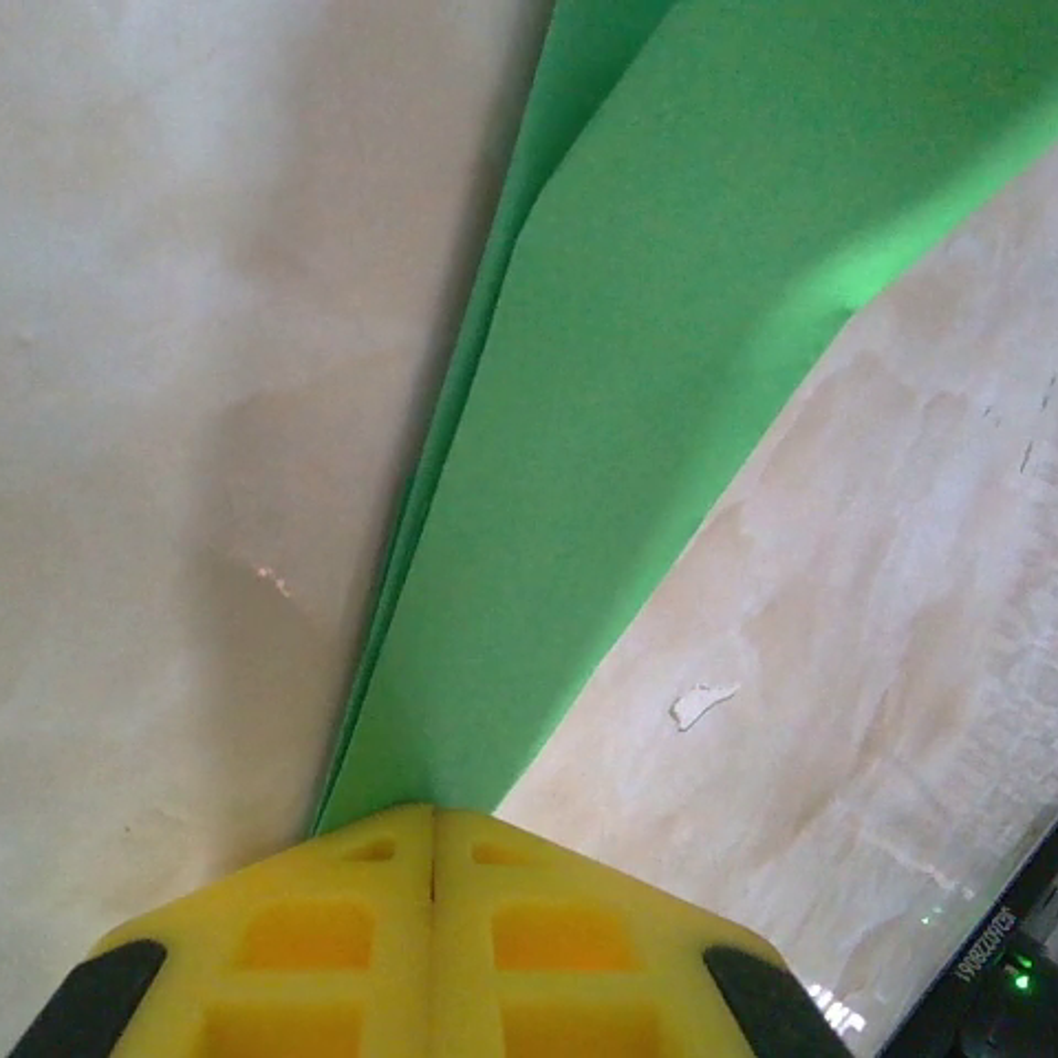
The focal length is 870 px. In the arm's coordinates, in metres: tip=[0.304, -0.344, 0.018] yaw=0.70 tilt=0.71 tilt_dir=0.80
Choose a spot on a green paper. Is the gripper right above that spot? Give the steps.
Green paper: at (776, 155)
Going straight down, the gripper lands at: (420, 841)
Gap right in the picture ≈ 0.038 m
Gap up in the picture ≈ 0.070 m
Picture right, in the arm's axes = (cos(yaw), sin(yaw)) = (cos(0.70), sin(0.70)) = (0.765, 0.644)
Picture up, in the arm's axes = (-sin(yaw), cos(yaw)) = (-0.644, 0.765)
Move = gap right × picture right + gap up × picture up = 0.038 × (0.765, 0.644) + 0.070 × (-0.644, 0.765) = (-0.016, 0.078) m
New position = tip + move = (0.304, -0.344) + (-0.016, 0.078) = (0.288, -0.266) m
Length of the move = √((-0.016)² + 0.078²) = 0.080 m
Lined up (within 0.02 m)? 0.080 ≥ 0.02, so no
